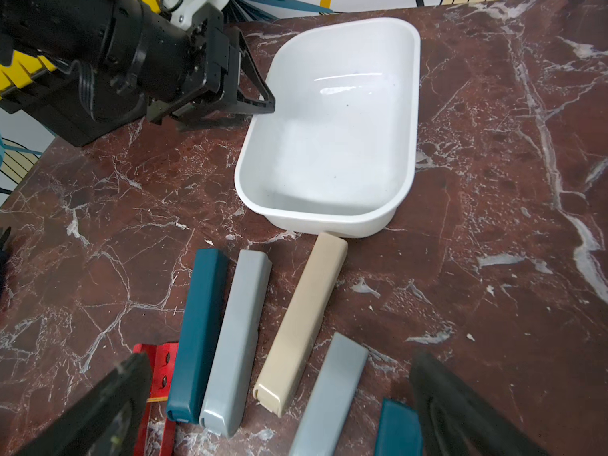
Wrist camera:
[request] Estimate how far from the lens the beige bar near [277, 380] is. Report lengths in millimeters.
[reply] 213
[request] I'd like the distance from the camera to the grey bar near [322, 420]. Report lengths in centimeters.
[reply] 19.0
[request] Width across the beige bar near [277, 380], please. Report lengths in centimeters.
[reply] 3.0
